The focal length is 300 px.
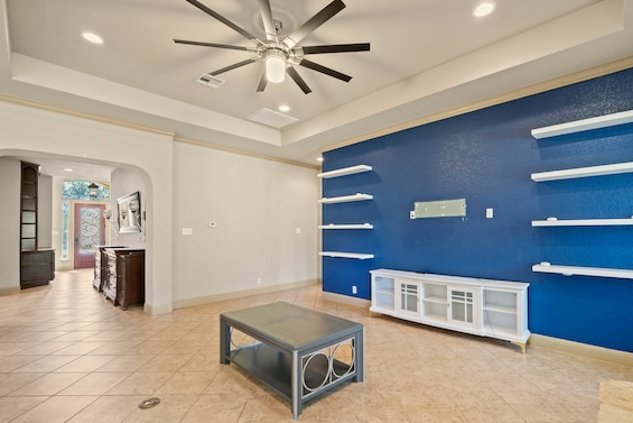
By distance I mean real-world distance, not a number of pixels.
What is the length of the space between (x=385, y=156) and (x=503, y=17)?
2.38m

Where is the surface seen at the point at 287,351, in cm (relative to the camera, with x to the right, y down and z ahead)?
(-21, 102, 213)

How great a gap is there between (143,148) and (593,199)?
5.83 metres

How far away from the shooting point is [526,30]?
286 centimetres

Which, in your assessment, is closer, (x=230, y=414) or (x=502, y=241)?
(x=230, y=414)

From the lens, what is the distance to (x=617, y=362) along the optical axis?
2.71 m

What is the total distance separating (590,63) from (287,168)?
17.1 ft

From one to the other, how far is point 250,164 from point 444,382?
5045mm

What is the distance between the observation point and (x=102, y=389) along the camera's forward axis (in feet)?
8.18

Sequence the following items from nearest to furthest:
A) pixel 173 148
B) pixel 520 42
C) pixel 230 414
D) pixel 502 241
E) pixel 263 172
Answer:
pixel 230 414 → pixel 520 42 → pixel 502 241 → pixel 173 148 → pixel 263 172

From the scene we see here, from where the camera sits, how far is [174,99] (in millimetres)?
4427

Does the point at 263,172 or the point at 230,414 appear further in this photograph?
the point at 263,172

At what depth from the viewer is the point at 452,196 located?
4.02 meters

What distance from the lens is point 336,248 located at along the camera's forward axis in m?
5.62

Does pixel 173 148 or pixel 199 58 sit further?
pixel 173 148

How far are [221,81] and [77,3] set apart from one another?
1445 mm

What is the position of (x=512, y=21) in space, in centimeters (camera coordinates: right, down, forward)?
(183, -175, 274)

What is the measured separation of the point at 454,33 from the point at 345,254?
134 inches

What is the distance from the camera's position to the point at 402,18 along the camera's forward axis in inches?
108

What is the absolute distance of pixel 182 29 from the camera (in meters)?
2.96

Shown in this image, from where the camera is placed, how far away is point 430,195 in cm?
425

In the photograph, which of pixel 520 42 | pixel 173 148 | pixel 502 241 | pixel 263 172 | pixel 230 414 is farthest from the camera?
pixel 263 172

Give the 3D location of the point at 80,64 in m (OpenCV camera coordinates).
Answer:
(-2.66, -1.65, 3.54)
